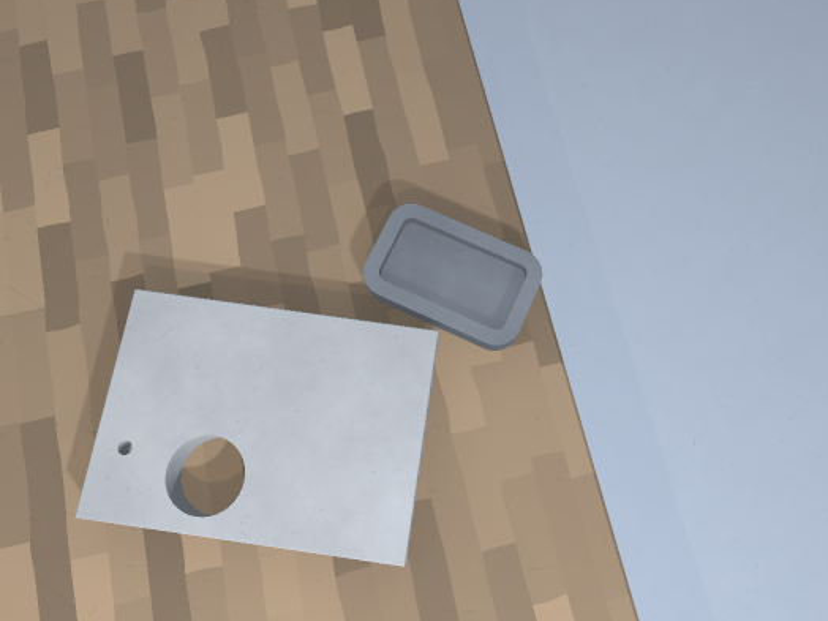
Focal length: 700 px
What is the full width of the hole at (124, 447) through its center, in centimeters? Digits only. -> 0.7
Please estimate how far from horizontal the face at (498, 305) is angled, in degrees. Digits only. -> 0
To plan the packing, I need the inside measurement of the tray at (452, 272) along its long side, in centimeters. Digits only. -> 7.7
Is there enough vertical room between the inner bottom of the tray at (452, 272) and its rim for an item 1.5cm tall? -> no
